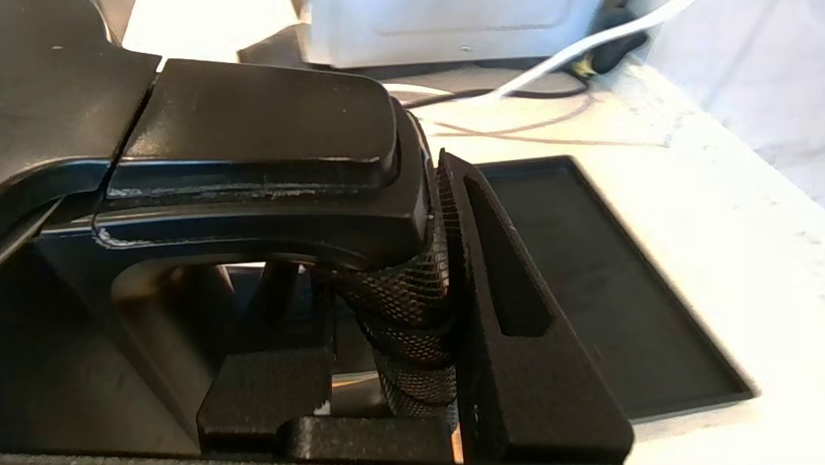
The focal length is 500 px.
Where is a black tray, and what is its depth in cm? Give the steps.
Location: (619, 300)
Endpoints: (502, 162), (695, 409)
Span in pixels = √((695 − 502)² + (409 − 162)²) = 313 px
Physical span ≈ 24.7 cm
Depth = focal length × physical span / span in pixels = 500 × 24.7 / 313 = 39.5 cm
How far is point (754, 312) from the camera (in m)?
0.380
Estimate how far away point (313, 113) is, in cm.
9.3
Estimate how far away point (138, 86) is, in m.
0.091
